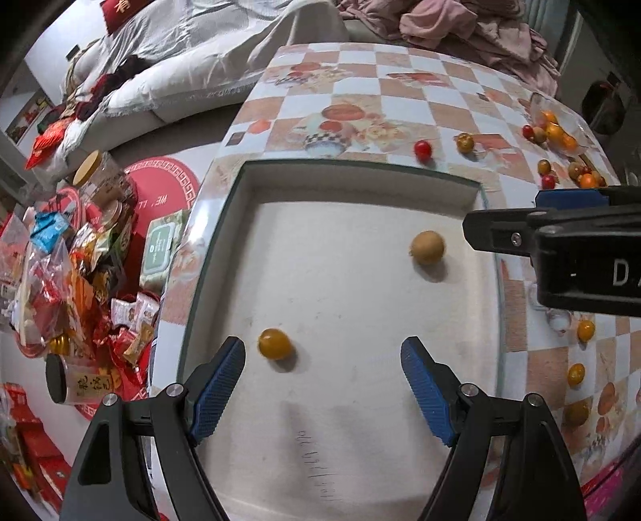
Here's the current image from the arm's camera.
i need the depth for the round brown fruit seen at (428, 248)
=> The round brown fruit seen at (428, 248) sits about 16 centimetres away.
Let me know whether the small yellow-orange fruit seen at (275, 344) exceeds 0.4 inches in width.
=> Yep
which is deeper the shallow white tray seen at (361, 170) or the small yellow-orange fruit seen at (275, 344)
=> The shallow white tray is further away.
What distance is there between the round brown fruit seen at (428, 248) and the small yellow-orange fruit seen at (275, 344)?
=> That's roughly 12 centimetres.
